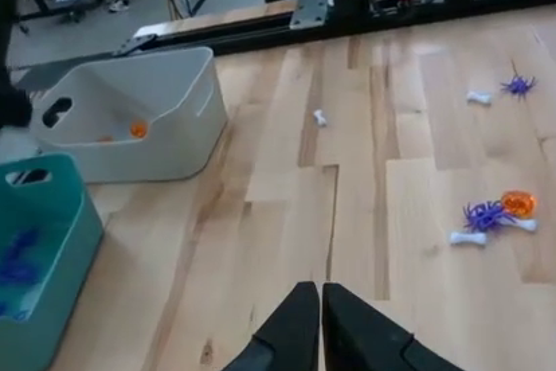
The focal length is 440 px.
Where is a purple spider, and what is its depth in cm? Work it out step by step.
Location: (484, 215)
Opposite edges: (467, 220), (506, 213)
Size in the image = √((506 - 467)² + (220 - 213)²) = 40 px
True size ≈ 2.9 cm
Depth = focal length × true size / size in the image = 440 × 2.9 / 40 = 31.9 cm
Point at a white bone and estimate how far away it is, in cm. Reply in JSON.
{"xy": [459, 237], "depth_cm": 32.4}
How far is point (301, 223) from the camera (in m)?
0.377
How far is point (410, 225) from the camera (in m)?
0.348
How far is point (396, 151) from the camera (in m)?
0.413
